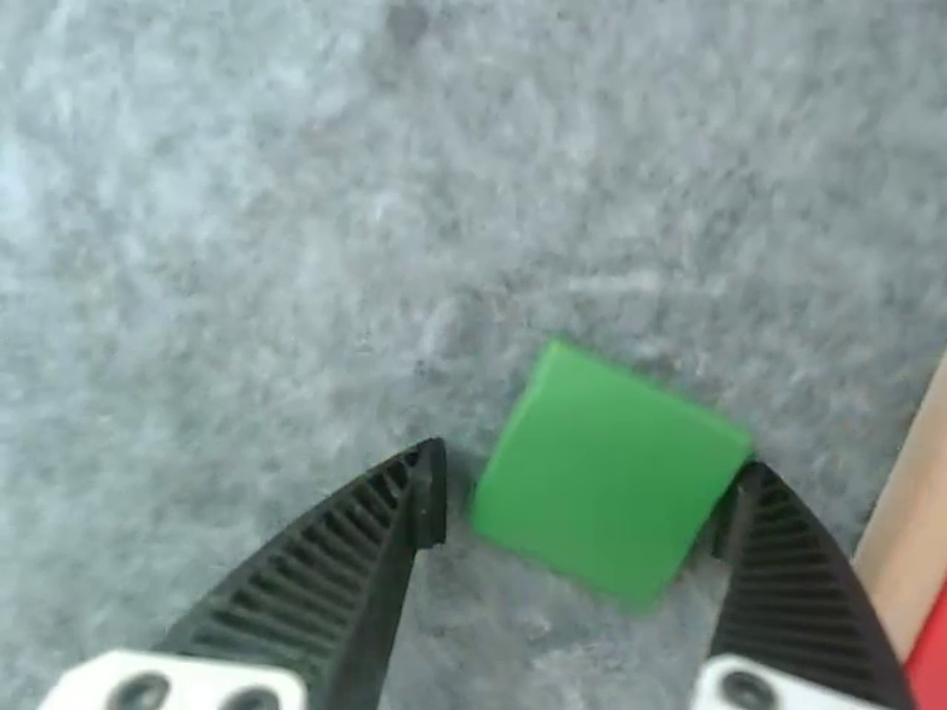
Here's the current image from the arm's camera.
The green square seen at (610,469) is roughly 4.3 cm across.
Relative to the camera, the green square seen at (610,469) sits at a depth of 13.2 cm.
